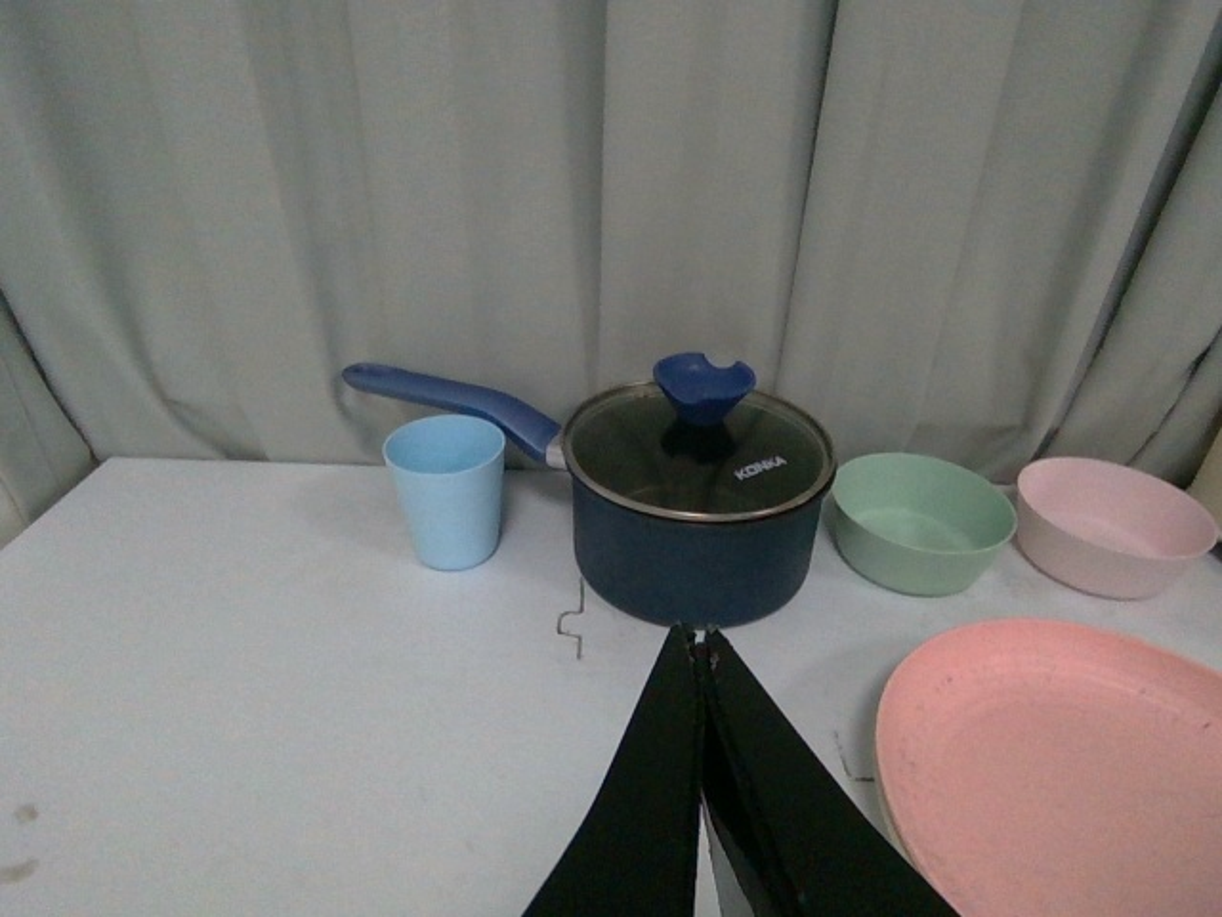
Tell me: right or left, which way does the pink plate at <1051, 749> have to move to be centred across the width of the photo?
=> Left
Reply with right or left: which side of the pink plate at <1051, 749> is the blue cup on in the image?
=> Left
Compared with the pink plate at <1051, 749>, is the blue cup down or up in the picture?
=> Up
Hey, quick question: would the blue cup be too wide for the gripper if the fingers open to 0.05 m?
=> Yep
